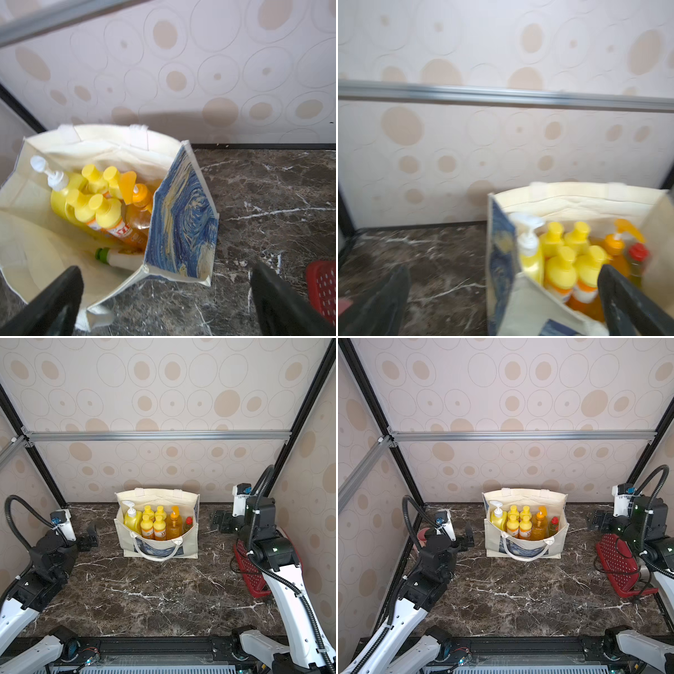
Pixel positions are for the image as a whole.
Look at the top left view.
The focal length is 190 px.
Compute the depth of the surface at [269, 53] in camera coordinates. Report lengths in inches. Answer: 16.2 inches
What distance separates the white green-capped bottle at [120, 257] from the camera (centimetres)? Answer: 40.2 centimetres
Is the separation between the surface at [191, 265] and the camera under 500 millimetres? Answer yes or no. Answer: Yes
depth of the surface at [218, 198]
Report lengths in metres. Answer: 0.520 metres
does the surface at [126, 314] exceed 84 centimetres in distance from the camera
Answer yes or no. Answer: No
